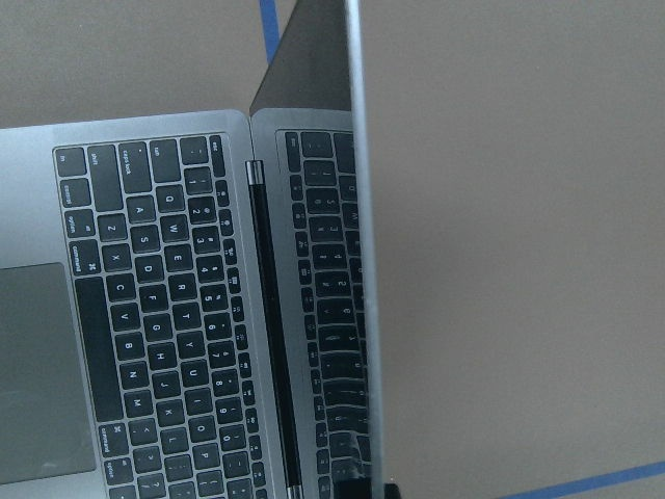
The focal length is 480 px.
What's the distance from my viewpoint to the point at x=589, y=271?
The camera is 360 mm from the point at x=589, y=271.
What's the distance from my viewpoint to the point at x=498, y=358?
The camera is 356 mm from the point at x=498, y=358.
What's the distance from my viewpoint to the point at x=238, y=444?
The camera is 289 mm from the point at x=238, y=444.
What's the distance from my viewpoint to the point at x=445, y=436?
The camera is 355 mm from the point at x=445, y=436.
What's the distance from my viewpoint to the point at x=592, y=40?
The camera is 349 mm from the point at x=592, y=40.
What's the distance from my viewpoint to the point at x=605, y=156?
The camera is 355 mm from the point at x=605, y=156.
